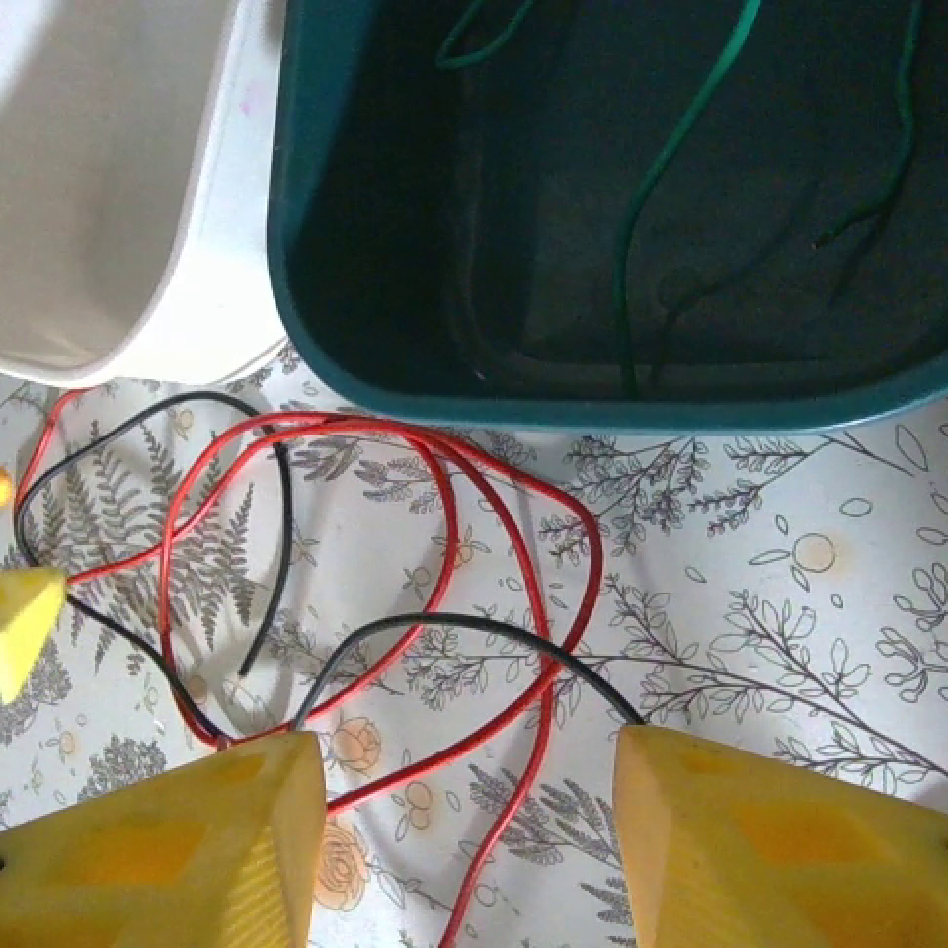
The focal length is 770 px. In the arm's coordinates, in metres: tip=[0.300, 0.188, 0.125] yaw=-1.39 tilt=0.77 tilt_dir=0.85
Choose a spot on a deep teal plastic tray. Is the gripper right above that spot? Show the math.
Deep teal plastic tray: at (447, 206)
Spot straight below the gripper: (700, 670)
Error right in the picture ≈ -0.061 m
Error up in the picture ≈ 0.131 m
Picture right, in the arm's axes = (cos(yaw), sin(yaw)) = (cos(-1.39), sin(-1.39)) = (0.180, -0.984)
Picture up, in the arm's axes = (-sin(yaw), cos(yaw)) = (0.984, 0.180)
Move = error right × picture right + error up × picture up = -0.061 × (0.180, -0.984) + 0.131 × (0.984, 0.180) = (0.118, 0.084) m
Target = tip + move = (0.300, 0.188) + (0.118, 0.084) = (0.418, 0.272) m
Distance to move = √(0.118² + 0.084²) = 0.145 m
Lined up (within 0.02 m)? 0.145 ≥ 0.02, so no
